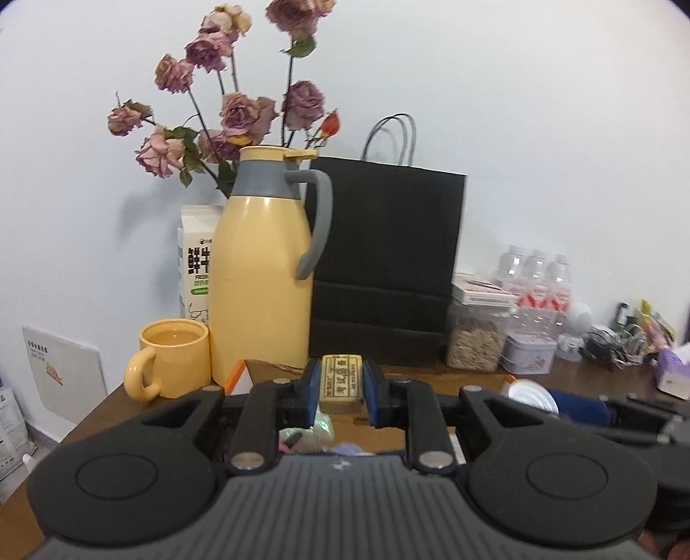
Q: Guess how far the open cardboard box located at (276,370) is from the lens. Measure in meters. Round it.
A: 0.35 m
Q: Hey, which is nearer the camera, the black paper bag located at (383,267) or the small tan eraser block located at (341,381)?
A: The small tan eraser block
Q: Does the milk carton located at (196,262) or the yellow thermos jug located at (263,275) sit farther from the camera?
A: The milk carton
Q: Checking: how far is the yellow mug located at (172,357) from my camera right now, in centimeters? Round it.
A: 34 cm
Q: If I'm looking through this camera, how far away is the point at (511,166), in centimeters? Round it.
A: 57 cm
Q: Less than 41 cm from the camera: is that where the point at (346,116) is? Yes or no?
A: No
